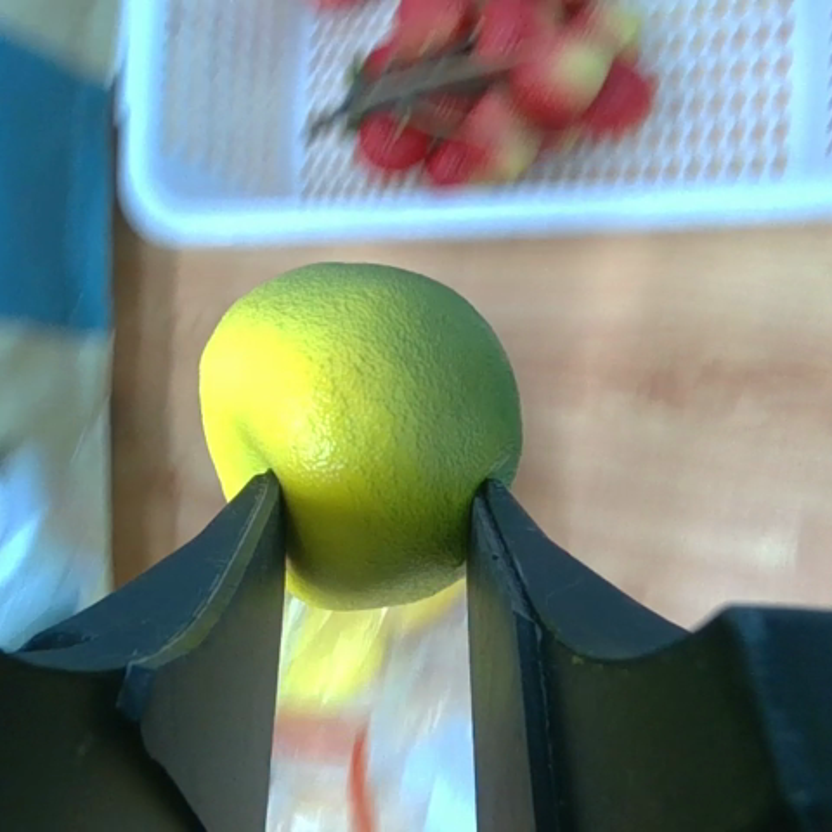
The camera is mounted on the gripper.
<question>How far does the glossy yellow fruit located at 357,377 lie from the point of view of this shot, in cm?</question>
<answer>About 12.8 centimetres.</answer>
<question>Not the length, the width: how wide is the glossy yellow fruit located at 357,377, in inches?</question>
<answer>About 2.4 inches.</answer>
